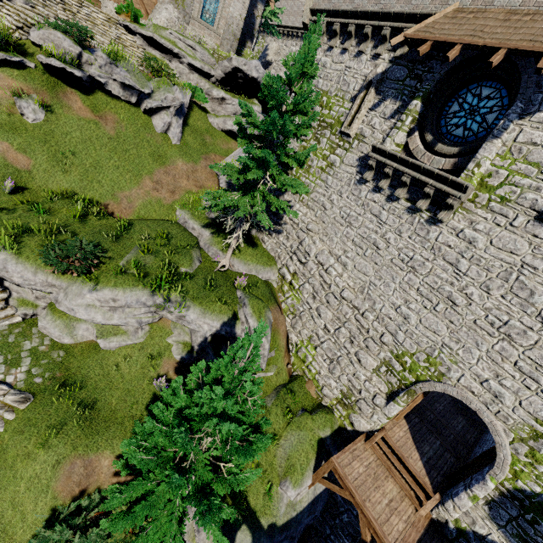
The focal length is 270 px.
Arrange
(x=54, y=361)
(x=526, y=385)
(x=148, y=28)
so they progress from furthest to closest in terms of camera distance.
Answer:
1. (x=148, y=28)
2. (x=54, y=361)
3. (x=526, y=385)

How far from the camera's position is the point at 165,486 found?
7.10 m

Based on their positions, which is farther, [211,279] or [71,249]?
[211,279]

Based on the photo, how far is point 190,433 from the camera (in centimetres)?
620

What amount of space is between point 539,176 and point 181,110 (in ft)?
64.3

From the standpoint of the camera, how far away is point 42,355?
10.0 m

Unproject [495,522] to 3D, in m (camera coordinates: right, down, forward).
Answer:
(7.12, 7.98, 8.64)

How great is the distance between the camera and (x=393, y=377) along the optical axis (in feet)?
36.4

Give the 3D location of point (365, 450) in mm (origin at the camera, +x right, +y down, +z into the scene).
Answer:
(3755, 7188, 10875)

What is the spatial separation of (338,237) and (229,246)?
5765 mm

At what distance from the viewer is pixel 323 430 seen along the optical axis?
1166cm

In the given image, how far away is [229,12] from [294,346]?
2698 centimetres

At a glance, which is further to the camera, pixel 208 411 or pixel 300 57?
pixel 300 57

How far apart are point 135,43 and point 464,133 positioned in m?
23.3

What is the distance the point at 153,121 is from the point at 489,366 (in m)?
21.3

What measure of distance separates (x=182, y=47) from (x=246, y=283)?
20.2 meters

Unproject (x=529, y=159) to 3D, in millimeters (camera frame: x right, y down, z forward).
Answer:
(7627, -3319, 8016)

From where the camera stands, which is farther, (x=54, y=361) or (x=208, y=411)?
(x=54, y=361)

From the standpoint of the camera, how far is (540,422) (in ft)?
25.8

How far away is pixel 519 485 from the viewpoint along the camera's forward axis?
820cm

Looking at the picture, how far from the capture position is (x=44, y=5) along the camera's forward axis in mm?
16812

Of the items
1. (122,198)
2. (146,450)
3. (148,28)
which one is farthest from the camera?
(148,28)

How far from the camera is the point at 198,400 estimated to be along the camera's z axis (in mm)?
5801
